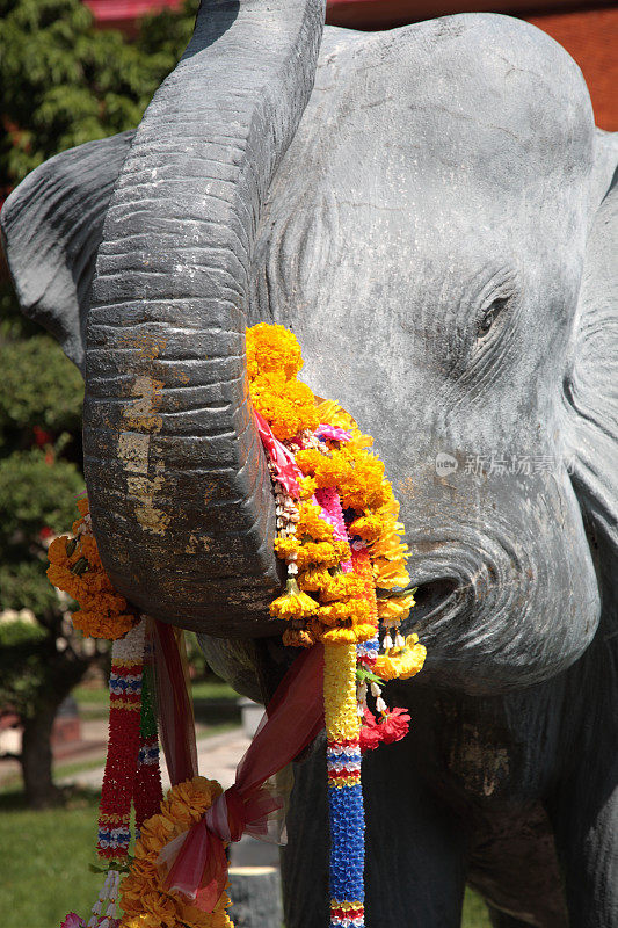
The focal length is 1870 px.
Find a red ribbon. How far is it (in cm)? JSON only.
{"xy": [249, 787], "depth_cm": 198.6}
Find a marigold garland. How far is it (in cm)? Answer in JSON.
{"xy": [88, 581], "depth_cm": 190.8}
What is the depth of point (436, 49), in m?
2.06
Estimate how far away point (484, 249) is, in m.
1.98
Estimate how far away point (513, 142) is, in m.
2.04
